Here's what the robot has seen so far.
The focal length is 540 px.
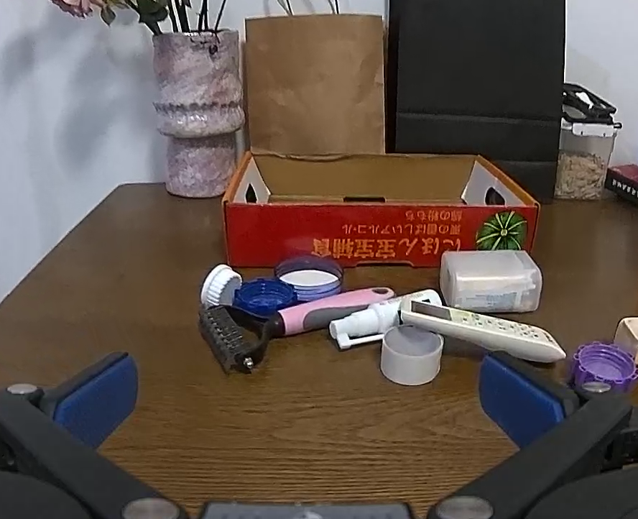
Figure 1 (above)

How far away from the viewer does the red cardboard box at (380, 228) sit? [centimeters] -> It's roughly 54.1 cm from the lens.
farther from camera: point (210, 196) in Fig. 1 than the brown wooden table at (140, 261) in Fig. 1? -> yes
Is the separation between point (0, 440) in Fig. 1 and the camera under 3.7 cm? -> no
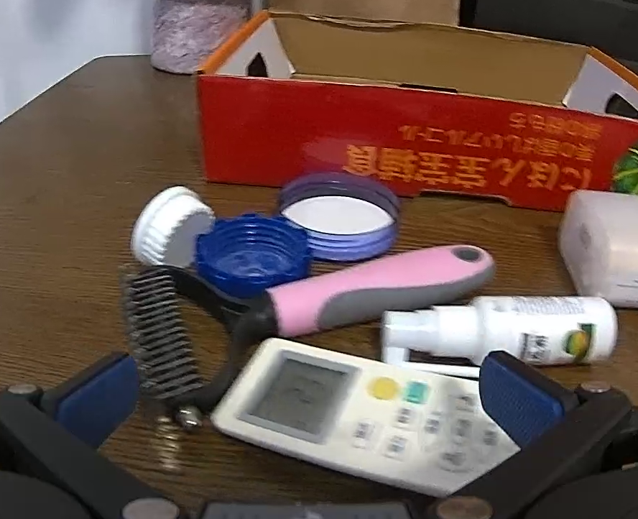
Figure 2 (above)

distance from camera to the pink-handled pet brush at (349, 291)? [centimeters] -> The pink-handled pet brush at (349, 291) sits about 22.0 cm away.
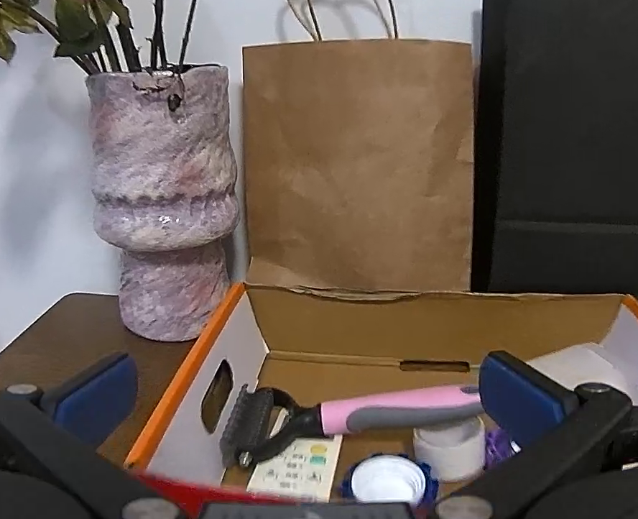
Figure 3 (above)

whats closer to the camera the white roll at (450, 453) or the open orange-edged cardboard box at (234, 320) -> Pretty sure it's the white roll.
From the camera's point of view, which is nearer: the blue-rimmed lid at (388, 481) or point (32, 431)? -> The closer one is point (32, 431).
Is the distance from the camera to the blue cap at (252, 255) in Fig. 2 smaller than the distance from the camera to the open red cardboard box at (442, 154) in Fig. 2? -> yes
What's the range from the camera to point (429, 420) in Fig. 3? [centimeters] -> Roughly 32.1 cm from the viewpoint.
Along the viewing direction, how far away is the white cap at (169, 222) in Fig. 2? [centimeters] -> Around 23.4 cm.
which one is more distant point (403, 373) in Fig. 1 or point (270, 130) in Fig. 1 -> Point (270, 130) in Fig. 1 is deeper.
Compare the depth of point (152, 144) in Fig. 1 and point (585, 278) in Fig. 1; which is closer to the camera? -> Point (585, 278) in Fig. 1 is in front.
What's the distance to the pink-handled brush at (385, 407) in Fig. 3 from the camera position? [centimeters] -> Looks like 32.7 cm.
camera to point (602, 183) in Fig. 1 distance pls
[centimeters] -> Close to 78.6 cm.
